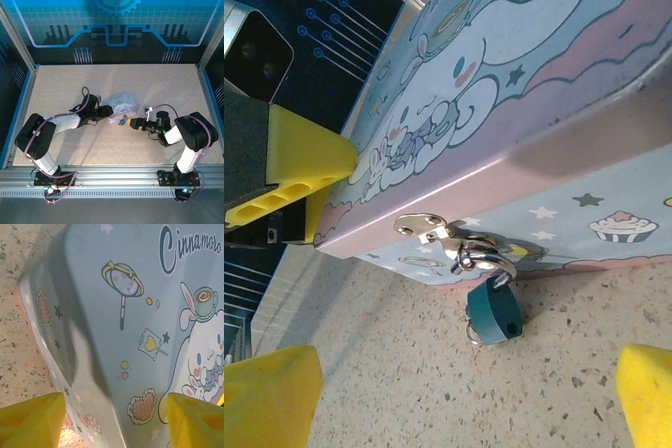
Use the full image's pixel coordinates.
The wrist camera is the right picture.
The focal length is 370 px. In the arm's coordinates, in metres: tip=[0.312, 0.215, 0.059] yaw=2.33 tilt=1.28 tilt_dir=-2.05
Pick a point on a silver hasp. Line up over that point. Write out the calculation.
Silver hasp: pixel (426, 226)
Going straight down, the gripper lands at: (585, 397)
Gap right in the image ≈ -0.007 m
Gap up in the image ≈ 0.043 m
Image right, in the arm's axes = (cos(yaw), sin(yaw)) = (cos(2.33), sin(2.33)) = (-0.688, 0.725)
Image up, in the arm's axes = (-sin(yaw), cos(yaw)) = (-0.725, -0.688)
Move = gap right * image right + gap up * image up = -0.007 * (-0.688, 0.725) + 0.043 * (-0.725, -0.688) = (-0.026, -0.035) m
Goal = tip + move = (0.312, 0.215) + (-0.026, -0.035) = (0.286, 0.180) m
Length of the move = sqrt((-0.026)^2 + (-0.035)^2) = 0.044 m
Lined up already (within 0.02 m)? 0.044 >= 0.02, so no
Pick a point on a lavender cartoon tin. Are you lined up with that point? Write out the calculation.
Lavender cartoon tin: pixel (601, 158)
Going straight down, the gripper lands at: (585, 397)
Gap right in the image ≈ 0.052 m
Gap up in the image ≈ 0.025 m
Image right, in the arm's axes = (cos(yaw), sin(yaw)) = (cos(2.33), sin(2.33)) = (-0.688, 0.725)
Image up, in the arm's axes = (-sin(yaw), cos(yaw)) = (-0.725, -0.688)
Move = gap right * image right + gap up * image up = 0.052 * (-0.688, 0.725) + 0.025 * (-0.725, -0.688) = (-0.054, 0.020) m
Goal = tip + move = (0.312, 0.215) + (-0.054, 0.020) = (0.258, 0.235) m
Length of the move = sqrt((-0.054)^2 + 0.020^2) = 0.058 m
Lined up (within 0.02 m)? 0.058 >= 0.02, so no
